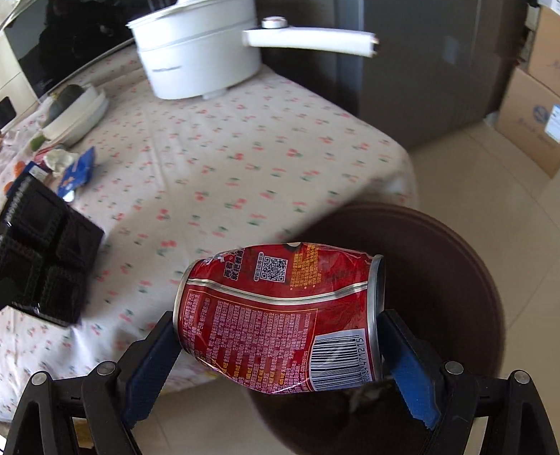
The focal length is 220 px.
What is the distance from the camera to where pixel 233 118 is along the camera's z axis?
0.981 feet

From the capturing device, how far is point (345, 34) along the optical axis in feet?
0.84

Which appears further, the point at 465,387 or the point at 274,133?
the point at 274,133

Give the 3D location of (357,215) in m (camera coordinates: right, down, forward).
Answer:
(0.077, -0.012, 0.236)

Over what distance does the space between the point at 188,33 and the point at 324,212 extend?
0.34 meters

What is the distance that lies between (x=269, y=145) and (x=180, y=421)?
52.1 cm

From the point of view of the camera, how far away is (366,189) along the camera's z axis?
23.1 cm

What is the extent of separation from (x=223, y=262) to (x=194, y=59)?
36.3cm

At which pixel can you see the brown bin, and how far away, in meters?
(460,282), 0.207 meters

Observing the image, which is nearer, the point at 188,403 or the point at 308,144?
the point at 308,144

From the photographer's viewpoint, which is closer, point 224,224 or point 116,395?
point 116,395

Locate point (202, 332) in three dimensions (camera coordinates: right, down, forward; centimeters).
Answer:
(-3.2, 4.3, 9.2)

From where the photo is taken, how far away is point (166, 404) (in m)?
0.37

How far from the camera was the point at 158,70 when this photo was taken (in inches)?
12.64

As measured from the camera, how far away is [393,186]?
0.794 ft

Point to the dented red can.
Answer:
(281, 322)

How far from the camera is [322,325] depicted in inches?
3.59

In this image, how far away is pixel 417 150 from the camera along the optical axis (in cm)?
59.1

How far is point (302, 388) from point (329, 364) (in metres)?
0.02
